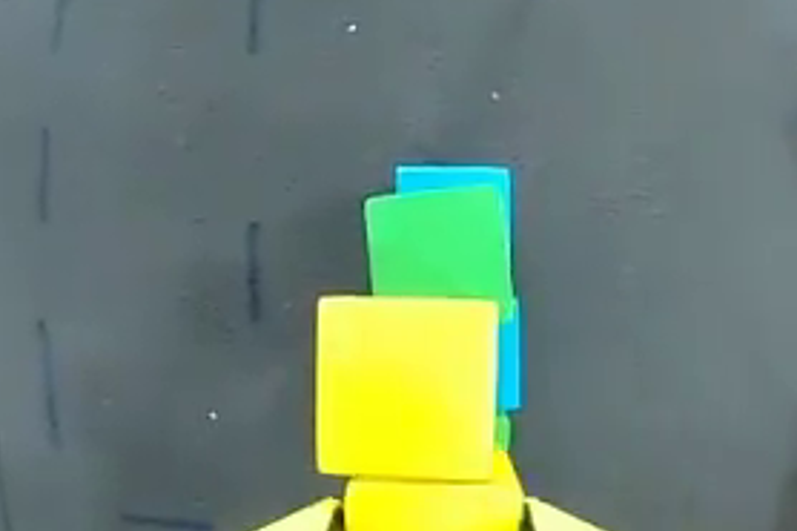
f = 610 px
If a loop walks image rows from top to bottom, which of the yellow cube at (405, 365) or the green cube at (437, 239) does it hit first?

The green cube

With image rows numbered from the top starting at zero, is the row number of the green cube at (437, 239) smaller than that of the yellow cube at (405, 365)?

Yes

